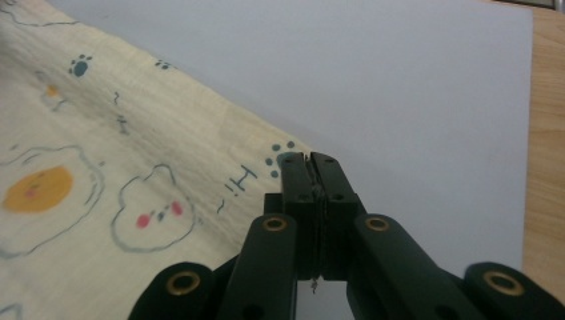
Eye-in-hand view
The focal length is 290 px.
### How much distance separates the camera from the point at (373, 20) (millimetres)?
243 millimetres.

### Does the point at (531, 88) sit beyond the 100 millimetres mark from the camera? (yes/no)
Yes.

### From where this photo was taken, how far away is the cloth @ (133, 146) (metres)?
0.189 metres.

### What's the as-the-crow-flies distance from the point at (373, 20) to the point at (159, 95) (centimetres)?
18.3 centimetres.

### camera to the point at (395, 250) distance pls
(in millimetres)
64 millimetres.

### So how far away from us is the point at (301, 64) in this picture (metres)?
0.222 metres.

